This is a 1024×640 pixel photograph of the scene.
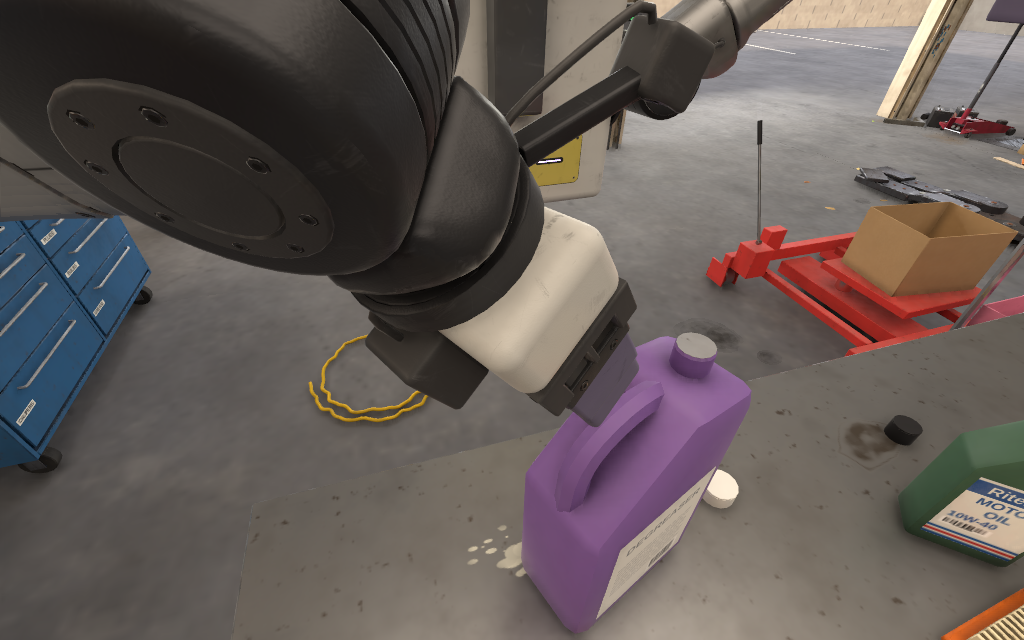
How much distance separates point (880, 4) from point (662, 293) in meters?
19.337

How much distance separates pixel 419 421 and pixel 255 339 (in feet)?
3.266

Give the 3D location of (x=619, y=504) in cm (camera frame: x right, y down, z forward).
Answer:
(8.2, 14.1, 33.9)

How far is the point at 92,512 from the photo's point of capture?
4.790 feet

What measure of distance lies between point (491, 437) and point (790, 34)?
1632.1cm

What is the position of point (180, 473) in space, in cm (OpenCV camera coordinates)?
(-117.6, 54.4, 157.5)

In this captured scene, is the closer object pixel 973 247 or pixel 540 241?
pixel 540 241

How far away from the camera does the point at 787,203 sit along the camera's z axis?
3.473m

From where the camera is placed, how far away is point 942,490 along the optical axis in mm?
499

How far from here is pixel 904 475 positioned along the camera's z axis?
609mm

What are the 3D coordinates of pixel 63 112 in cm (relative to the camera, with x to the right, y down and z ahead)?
(-6.7, -3.1, 6.7)

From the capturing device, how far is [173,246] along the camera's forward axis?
283.4cm

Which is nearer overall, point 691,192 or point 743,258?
point 743,258

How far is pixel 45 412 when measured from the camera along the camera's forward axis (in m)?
1.518

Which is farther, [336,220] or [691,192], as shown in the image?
[691,192]

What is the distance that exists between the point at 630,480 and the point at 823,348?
2.286 metres

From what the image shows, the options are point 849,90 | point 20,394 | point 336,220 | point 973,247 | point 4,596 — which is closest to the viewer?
point 336,220

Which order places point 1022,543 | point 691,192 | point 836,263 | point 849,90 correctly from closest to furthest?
point 1022,543, point 836,263, point 691,192, point 849,90

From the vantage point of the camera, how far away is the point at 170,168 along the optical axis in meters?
0.075

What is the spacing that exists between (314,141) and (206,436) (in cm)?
204.7

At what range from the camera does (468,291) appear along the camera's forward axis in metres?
0.122

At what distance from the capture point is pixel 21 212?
0.128m

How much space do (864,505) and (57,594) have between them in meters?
1.965
